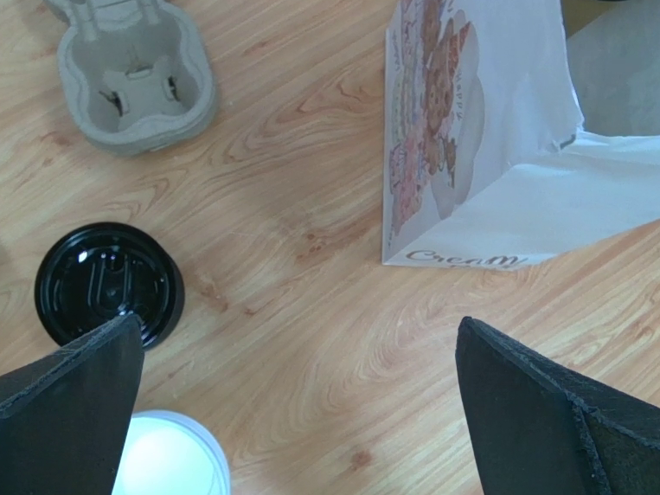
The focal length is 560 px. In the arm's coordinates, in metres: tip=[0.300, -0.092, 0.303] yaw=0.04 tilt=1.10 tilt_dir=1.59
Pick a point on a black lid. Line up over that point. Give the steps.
Black lid: at (110, 274)
Where the gripper would land: (283, 371)
Offset right in the picture: about -0.115 m
Offset up in the picture: about 0.058 m
Picture right, in the arm's axes = (cos(yaw), sin(yaw)) = (cos(0.04), sin(0.04)) = (0.999, 0.040)
Picture up, in the arm's axes = (-sin(yaw), cos(yaw)) = (-0.040, 0.999)
Move = offset right * picture right + offset up * picture up = -0.115 * (0.999, 0.040) + 0.058 * (-0.040, 0.999) = (-0.117, 0.053) m
Goal = tip + move = (0.300, -0.092) + (-0.117, 0.053) = (0.183, -0.039) m
Distance to move = sqrt((-0.117)^2 + 0.053^2) = 0.128 m
Lined up before the move (within 0.02 m)? 0.128 >= 0.02, so no
